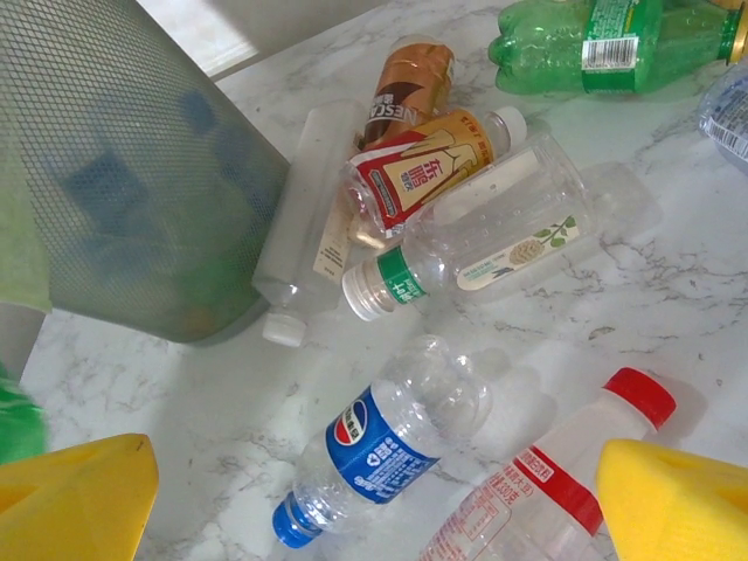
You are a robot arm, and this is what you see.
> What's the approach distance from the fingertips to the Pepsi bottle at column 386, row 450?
About 11.5 centimetres
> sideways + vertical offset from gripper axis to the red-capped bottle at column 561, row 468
Right 8.5 centimetres, down 9.3 centimetres
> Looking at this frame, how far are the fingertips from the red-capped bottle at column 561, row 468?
About 15.3 centimetres
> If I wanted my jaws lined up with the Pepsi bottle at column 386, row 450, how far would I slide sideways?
Right 0.5 centimetres
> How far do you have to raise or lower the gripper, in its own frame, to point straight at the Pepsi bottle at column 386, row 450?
Down 11.0 centimetres
